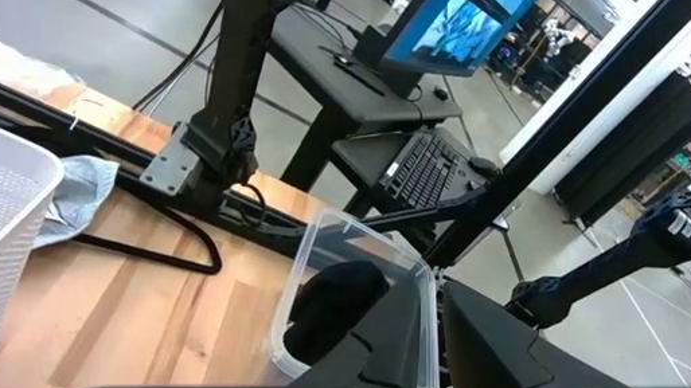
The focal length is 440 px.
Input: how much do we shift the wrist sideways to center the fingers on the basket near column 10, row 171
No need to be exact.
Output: left by 28 cm
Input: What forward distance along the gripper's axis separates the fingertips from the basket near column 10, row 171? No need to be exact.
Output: 20 cm
